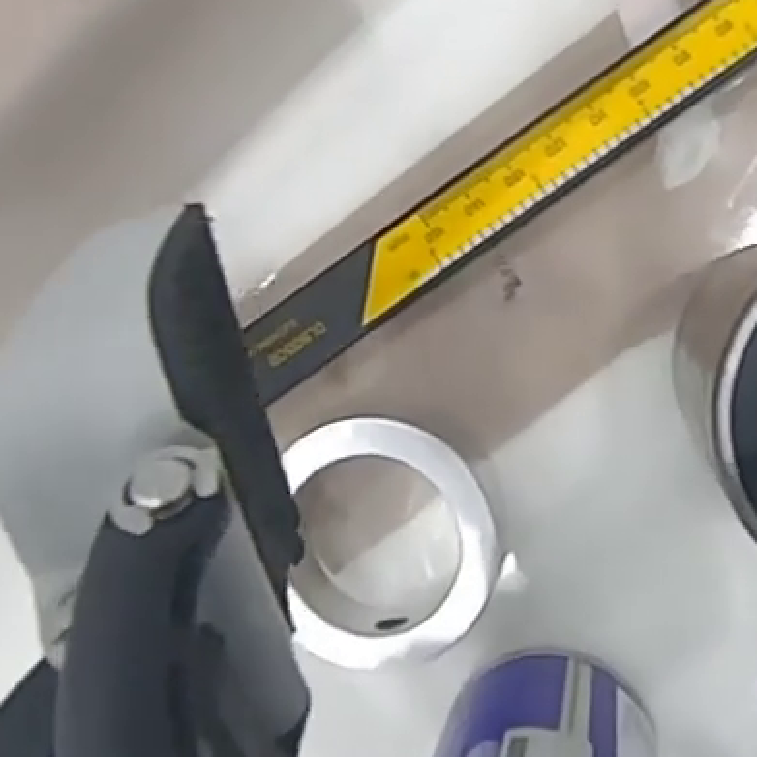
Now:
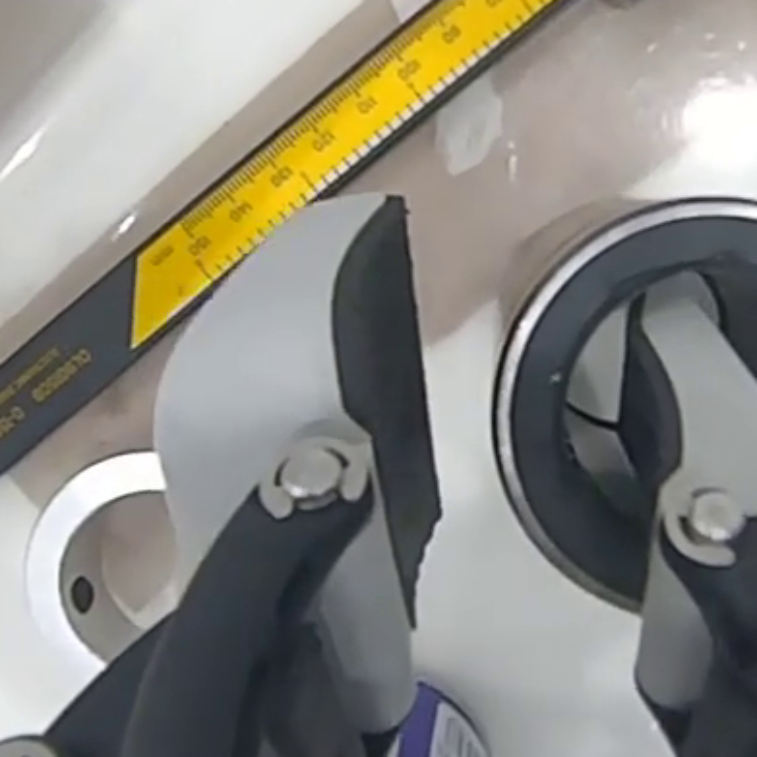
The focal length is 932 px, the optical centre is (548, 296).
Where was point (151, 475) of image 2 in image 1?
[377, 440]
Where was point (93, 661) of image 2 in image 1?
[303, 611]
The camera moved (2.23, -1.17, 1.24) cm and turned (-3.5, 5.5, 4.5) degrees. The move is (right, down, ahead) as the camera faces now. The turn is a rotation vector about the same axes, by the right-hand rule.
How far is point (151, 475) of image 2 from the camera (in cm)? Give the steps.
In image 1: (377, 440)
Lens distortion: small
Corrected for the turn = (377, 440) rotated by (3.5, -5.5, -4.5) degrees = (294, 401)
Parallax in x = 294 - 151 = 143 px
Pixels from centre = 294 - 548 = -254 px
Depth = (focal length · move right - pixels from centre · move ahead) / parallax = (932 · 2.23 - (-254) · 1.24) / 143 = (2078.36 - (-314.96)) / 143 = 2393.32 / 143 = 16.7 cm
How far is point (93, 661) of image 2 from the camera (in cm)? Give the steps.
In image 1: (303, 611)
Lens distortion: too large to triangulate
Depth ≈ 16.7 cm
